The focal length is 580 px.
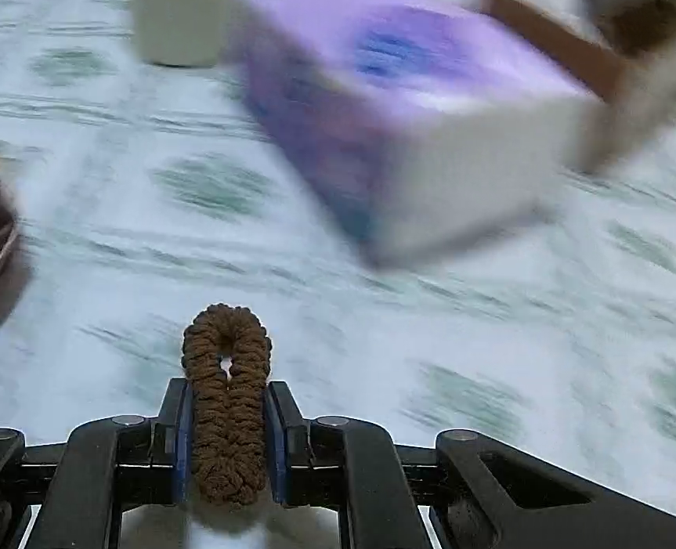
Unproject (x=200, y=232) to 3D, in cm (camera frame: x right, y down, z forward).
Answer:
(-5.1, -1.6, 21.6)

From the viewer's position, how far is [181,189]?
0.752 feet

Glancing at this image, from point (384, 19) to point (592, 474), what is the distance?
0.171 m

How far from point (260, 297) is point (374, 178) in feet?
0.183

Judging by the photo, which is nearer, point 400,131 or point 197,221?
point 400,131

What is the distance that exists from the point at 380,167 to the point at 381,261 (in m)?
0.038

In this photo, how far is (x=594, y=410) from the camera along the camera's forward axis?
189 millimetres

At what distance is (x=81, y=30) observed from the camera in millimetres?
307

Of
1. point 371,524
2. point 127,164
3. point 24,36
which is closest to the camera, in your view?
point 371,524

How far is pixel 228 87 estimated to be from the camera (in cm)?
28.8

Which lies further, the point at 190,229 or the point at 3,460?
the point at 190,229

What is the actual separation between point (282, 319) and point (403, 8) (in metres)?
0.120

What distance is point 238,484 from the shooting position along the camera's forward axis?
0.120 metres

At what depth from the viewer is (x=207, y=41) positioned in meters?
0.293

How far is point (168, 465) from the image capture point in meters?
0.086

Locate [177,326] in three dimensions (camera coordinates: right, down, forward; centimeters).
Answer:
(-5.3, 1.7, 18.8)

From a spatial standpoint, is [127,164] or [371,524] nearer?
[371,524]

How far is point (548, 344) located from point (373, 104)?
0.345 feet

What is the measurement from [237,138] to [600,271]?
0.170 meters

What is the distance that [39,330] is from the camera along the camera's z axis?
0.582 feet

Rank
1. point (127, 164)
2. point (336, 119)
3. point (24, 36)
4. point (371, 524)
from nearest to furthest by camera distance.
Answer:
point (371, 524) < point (336, 119) < point (127, 164) < point (24, 36)

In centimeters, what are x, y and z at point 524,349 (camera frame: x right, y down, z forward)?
(6.7, 2.7, 20.1)

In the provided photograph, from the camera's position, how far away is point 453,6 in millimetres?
205
